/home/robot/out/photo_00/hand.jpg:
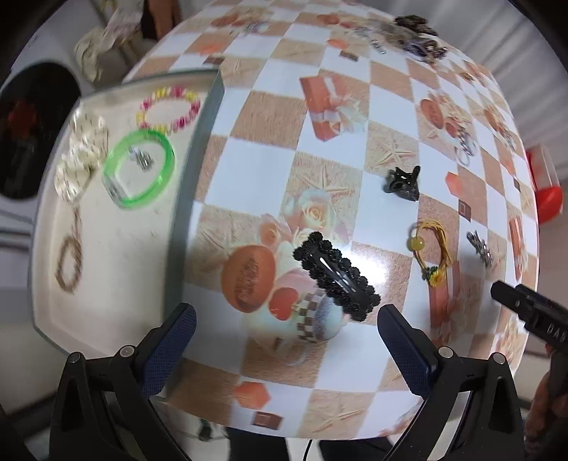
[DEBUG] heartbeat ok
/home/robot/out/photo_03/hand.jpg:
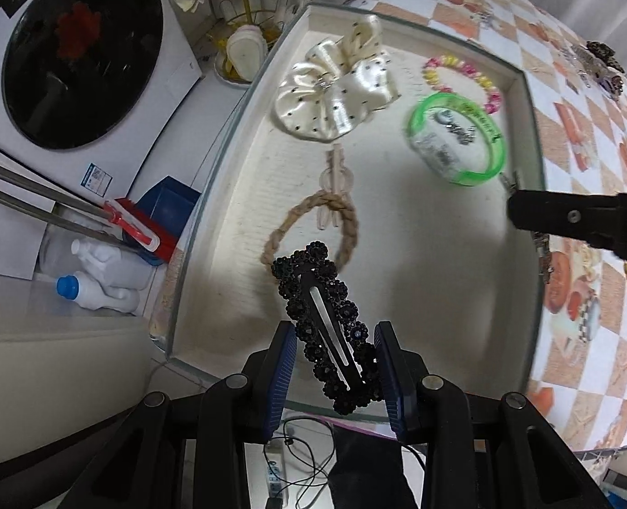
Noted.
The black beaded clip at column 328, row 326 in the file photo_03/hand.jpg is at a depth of 0.118 m.
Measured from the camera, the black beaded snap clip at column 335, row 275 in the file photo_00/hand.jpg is 0.165 m away.
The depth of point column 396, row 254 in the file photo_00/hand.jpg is 0.179 m.
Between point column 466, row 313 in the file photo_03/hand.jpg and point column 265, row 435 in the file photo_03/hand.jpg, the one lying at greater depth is point column 466, row 313 in the file photo_03/hand.jpg.
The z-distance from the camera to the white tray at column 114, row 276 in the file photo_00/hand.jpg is 0.152 m.
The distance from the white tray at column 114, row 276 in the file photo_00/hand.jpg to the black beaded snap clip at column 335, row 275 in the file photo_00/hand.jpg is 0.195 m.
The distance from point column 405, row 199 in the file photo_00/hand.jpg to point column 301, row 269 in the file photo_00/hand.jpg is 0.120 m.
